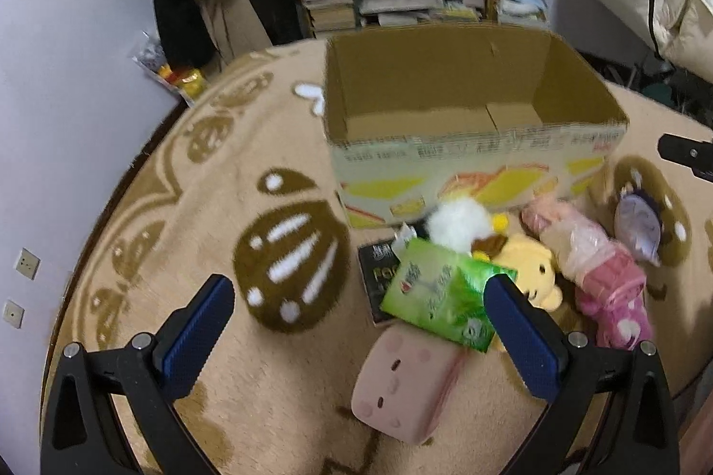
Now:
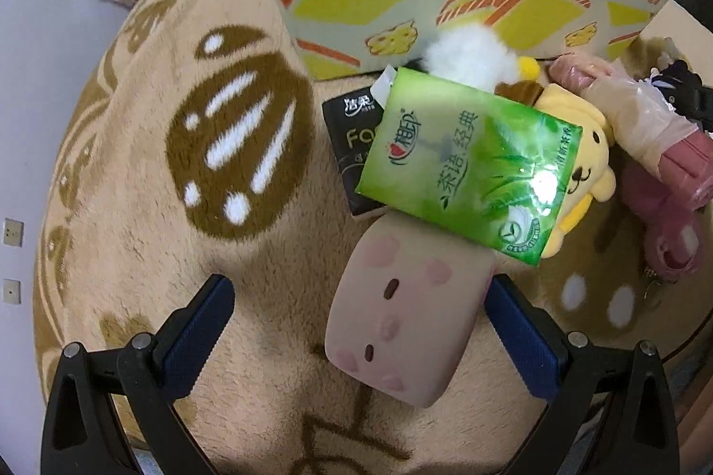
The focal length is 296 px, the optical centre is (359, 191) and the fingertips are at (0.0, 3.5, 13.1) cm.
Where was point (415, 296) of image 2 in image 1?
[410, 368]
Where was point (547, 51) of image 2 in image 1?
[520, 201]
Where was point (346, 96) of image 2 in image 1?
[375, 245]
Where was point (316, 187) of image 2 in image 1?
[349, 302]
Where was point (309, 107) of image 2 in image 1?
[347, 246]
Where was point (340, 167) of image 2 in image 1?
[368, 292]
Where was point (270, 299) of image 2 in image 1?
[309, 374]
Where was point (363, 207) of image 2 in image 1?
[382, 318]
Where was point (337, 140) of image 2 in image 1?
[367, 274]
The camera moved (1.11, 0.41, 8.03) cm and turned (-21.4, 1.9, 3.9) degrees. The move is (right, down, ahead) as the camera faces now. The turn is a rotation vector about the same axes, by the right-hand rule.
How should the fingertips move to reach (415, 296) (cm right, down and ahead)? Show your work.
Match in image 1: (410, 368)
Lens distortion: too large to triangulate
Estimated depth: about 9.0 cm
Right of the camera: about 1.8 cm
Down from the camera: about 3.4 cm
Offset = (right, down, depth) - fingertips = (1.8, 3.4, 9.0) - (0.0, 3.5, 13.1) = (1.8, -0.1, -4.1) cm
Is that point where the fingertips would close? maybe
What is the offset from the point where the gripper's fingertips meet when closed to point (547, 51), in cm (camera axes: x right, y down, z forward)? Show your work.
Match in image 1: (520, 201)
Lens distortion: too large to triangulate
Estimated depth: about 15.3 cm
Right of the camera: about 12.7 cm
Down from the camera: about -9.4 cm
Offset = (right, down, depth) - fingertips = (12.7, -9.4, 15.3) - (0.0, 3.5, 13.1) = (12.7, -12.9, 2.2) cm
Is that point where the fingertips would close? no
